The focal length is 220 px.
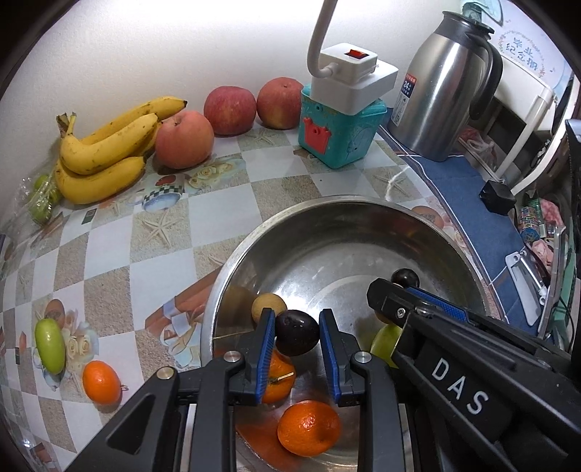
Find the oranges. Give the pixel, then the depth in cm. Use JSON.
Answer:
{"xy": [308, 429], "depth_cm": 9.9}

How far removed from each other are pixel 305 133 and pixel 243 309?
0.207 m

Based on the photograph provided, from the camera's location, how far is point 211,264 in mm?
177

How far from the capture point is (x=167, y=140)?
0.618 ft

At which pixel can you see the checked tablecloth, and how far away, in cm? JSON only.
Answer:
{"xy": [109, 254], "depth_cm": 16.7}

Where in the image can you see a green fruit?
(49, 345)

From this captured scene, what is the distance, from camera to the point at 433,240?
0.584 feet

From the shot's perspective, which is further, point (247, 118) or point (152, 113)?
point (247, 118)

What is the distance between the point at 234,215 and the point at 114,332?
15.6 centimetres

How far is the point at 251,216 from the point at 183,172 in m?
0.112

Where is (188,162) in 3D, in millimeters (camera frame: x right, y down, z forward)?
(-120, -105, 216)

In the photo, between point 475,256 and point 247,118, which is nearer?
point 475,256

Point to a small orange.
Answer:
[101, 381]

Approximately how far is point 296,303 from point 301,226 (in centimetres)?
6.0

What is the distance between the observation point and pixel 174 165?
0.212m

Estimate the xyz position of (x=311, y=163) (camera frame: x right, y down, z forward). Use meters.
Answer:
(0.020, -0.109, 0.249)

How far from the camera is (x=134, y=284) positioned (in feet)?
0.522

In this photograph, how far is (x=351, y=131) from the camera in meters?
0.196

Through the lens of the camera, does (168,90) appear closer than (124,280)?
No

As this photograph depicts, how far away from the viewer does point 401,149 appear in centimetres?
29.5

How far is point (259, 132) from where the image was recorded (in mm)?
278

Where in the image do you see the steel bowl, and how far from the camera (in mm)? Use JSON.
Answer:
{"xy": [326, 203], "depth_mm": 175}

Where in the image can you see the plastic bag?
(41, 199)
